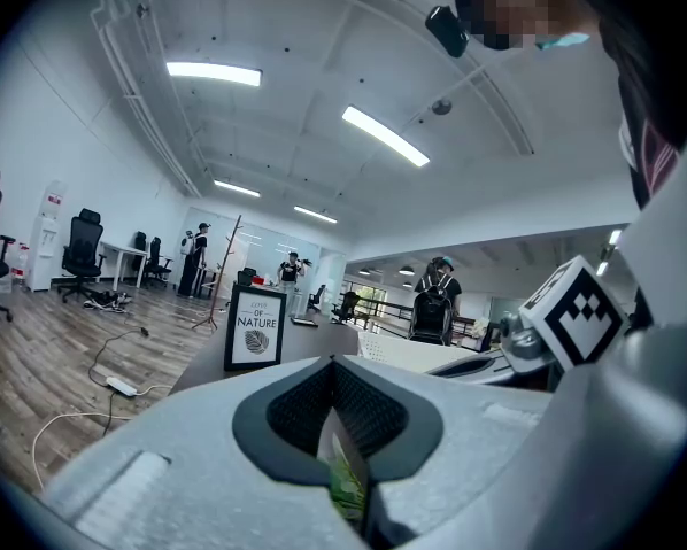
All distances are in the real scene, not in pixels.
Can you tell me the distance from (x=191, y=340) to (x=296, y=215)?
177.32 inches

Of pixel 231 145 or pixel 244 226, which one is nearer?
pixel 231 145

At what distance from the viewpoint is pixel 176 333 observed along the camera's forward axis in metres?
1.589

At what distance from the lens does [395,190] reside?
389.8 cm

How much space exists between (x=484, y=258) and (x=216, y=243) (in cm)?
697.2

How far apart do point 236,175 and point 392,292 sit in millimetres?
5829

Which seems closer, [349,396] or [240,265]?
[349,396]

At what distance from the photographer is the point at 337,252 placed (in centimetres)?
561.1

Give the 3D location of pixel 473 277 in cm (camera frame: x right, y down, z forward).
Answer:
(329.5, 7.2, 386.7)

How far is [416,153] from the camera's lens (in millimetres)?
1828

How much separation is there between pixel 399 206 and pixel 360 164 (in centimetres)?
140.6

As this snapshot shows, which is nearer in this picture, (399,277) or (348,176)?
(348,176)

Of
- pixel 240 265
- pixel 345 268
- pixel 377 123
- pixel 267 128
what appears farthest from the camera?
pixel 345 268

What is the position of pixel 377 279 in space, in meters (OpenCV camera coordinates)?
(1.050, 0.144, 5.351)

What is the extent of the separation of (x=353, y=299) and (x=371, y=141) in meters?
3.522

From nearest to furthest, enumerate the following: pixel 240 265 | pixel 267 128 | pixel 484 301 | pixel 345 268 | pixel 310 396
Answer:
pixel 310 396 → pixel 267 128 → pixel 484 301 → pixel 240 265 → pixel 345 268

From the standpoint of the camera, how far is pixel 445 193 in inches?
115.92

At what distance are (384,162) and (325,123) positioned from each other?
1382 mm

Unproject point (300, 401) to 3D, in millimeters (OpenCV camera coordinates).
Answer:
(-20, 62, 73)

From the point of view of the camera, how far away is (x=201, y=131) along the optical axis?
2554mm

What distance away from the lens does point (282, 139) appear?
2968mm

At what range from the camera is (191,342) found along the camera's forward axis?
5.155 ft

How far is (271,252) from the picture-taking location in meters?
4.881
